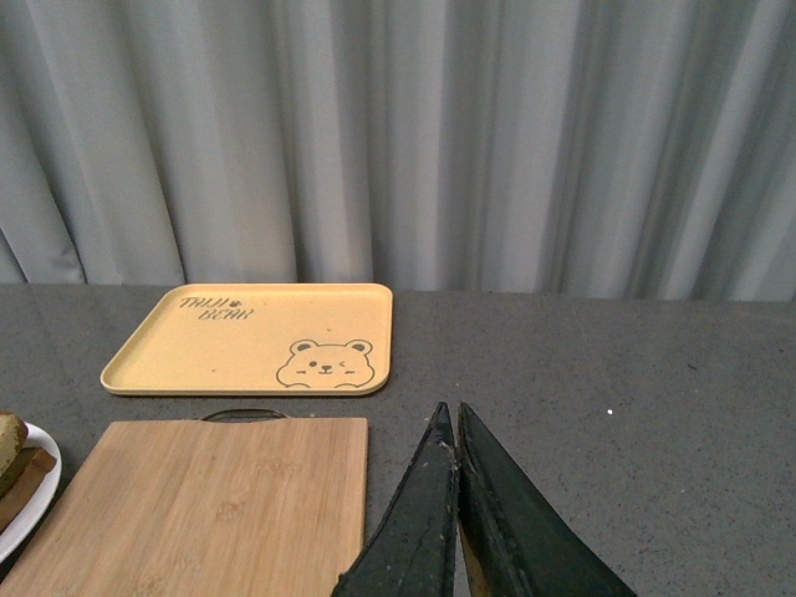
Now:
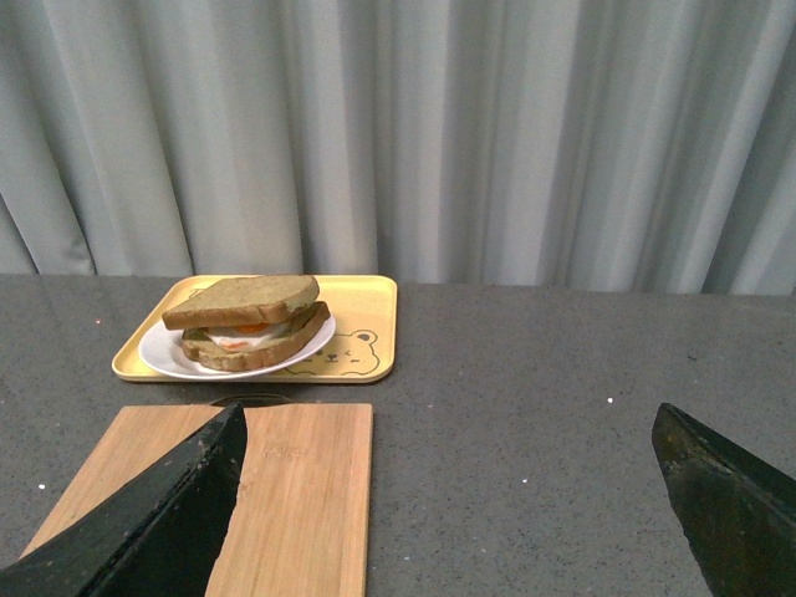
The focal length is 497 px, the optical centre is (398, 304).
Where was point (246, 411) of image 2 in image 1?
[238, 427]
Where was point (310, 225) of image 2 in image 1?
[304, 232]
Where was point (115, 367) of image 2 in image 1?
[103, 381]
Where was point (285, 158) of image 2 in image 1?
[278, 164]
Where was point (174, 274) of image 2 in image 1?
[166, 282]
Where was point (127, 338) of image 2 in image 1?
[117, 350]
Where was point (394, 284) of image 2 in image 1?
[390, 292]
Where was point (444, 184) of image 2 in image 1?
[440, 190]
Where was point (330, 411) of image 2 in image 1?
[324, 425]
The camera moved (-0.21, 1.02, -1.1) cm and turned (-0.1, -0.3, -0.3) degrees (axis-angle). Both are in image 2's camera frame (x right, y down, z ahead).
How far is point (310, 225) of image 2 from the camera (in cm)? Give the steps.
Same point in image 1: (304, 232)
Lens distortion: small
Corrected for the turn = (304, 232) rotated by (0.1, 0.3, 0.3) degrees = (307, 231)
Parallax in y = 231 − 225 = 6 px, too small to triangulate
Depth by eye ≈ 71.1 cm
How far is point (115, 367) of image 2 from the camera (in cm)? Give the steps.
Same point in image 1: (103, 381)
Lens distortion: small
Corrected for the turn = (103, 381) rotated by (0.1, 0.3, 0.3) degrees = (106, 378)
Parallax in y = 378 − 367 = 11 px
Pixels from centre = 378 − 304 = 74 px
Depth = (focal length × move down − pixels from centre × move ahead) ÷ parallax = (497 × 1.02 − 74 × (-1.1)) ÷ 11 = (506.94 − (-81.4)) ÷ 11 = 588.34 ÷ 11 = 53.5 cm
